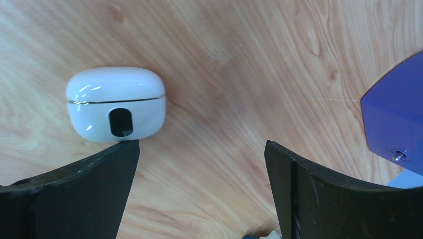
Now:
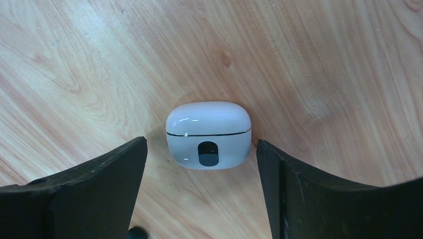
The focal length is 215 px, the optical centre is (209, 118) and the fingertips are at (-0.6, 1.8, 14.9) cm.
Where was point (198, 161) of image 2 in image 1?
[110, 130]
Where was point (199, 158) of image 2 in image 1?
[111, 128]
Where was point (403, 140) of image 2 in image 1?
[291, 70]
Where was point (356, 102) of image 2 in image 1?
[251, 42]
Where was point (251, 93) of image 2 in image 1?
[154, 48]
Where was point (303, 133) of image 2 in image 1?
[214, 81]
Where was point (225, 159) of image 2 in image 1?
[141, 127]
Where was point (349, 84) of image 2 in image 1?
[241, 25]
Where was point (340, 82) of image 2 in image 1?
[234, 25]
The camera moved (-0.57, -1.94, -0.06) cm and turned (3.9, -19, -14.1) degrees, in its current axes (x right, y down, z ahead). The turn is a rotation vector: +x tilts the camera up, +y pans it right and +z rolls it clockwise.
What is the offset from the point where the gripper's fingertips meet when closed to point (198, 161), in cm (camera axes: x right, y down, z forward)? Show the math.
Same point in image 1: (110, 130)
Lens distortion: small
Corrected for the turn = (110, 130) rotated by (-3.9, 19, 14.1) degrees = (185, 129)
Shift in y = 129 - 161 = -32 px
Pixels from centre = 129 - 118 = 11 px
Depth = (focal length · move down - pixels from centre · move ahead) / shift = (215 · (-1.94) - 11 · (-0.06)) / (-32) = (-417.1 - (-0.66)) / (-32) = -416.44 / (-32) = 13.0 cm
Right of the camera = (x - centre x) · depth / focal length = (198 - 209) · 13.0 / 215 = -0.7 cm
Down from the camera = (y - centre y) · depth / focal length = (161 - 118) · 13.0 / 215 = 2.6 cm
From the fingertips = (right, down, depth) - fingertips = (-0.7, 2.6, 13.0) - (-0.6, 1.8, 14.9) = (-0.1, 0.8, -1.9) cm
Between the fingers? yes
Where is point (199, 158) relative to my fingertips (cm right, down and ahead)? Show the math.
Same point in image 1: (111, 128)
Lens distortion: small
Corrected for the turn = (111, 128) rotated by (-3.9, 19, 14.1) degrees = (186, 127)
Shift in y = 127 - 158 = -31 px
Pixels from centre = 127 - 118 = 9 px
Depth = (focal length · move down - pixels from centre · move ahead) / shift = (215 · (-1.94) - 9 · (-0.06)) / (-31) = (-417.1 - (-0.54)) / (-31) = -416.56 / (-31) = 13.4 cm
Right of the camera = (x - centre x) · depth / focal length = (199 - 209) · 13.4 / 215 = -0.6 cm
Down from the camera = (y - centre y) · depth / focal length = (158 - 118) · 13.4 / 215 = 2.5 cm
From the fingertips = (right, down, depth) - fingertips = (-0.6, 2.5, 13.4) - (-0.6, 1.8, 14.9) = (0.0, 0.7, -1.5) cm
Between the fingers? yes
